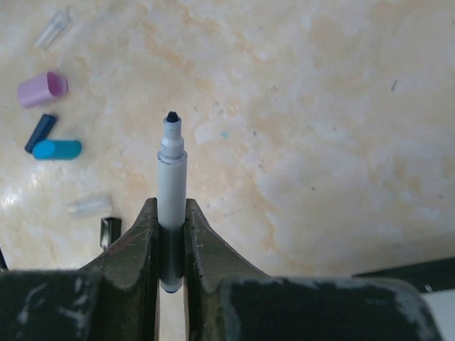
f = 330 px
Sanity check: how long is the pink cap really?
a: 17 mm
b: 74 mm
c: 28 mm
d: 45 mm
d
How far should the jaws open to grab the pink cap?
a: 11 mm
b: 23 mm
b
